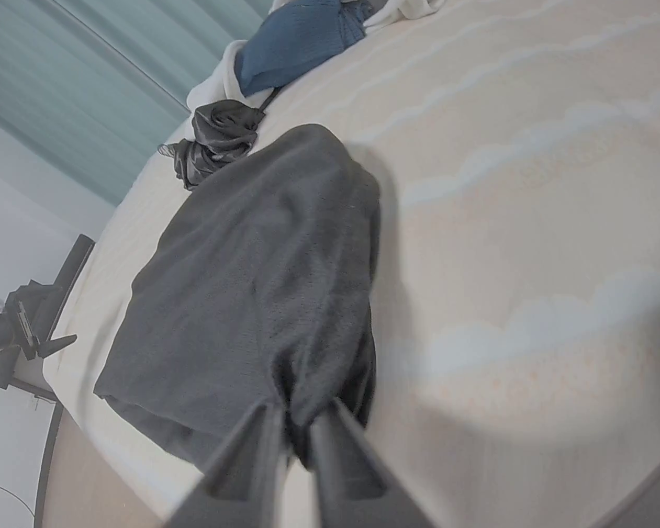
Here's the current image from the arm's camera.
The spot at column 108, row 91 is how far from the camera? 127.6 cm
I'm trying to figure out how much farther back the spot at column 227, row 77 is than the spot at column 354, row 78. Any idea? 6.8 cm
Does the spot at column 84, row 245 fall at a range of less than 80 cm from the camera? No
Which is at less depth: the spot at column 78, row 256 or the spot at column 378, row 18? The spot at column 378, row 18
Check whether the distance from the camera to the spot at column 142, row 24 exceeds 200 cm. No
